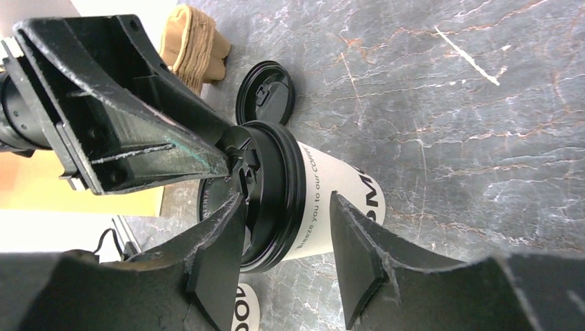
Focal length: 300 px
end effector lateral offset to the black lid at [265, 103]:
Left: 1 inch
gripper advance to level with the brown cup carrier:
12 inches
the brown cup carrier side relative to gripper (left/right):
Left
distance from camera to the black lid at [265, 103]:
14 inches
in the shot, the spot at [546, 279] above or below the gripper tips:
Below
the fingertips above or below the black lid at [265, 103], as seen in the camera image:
Below
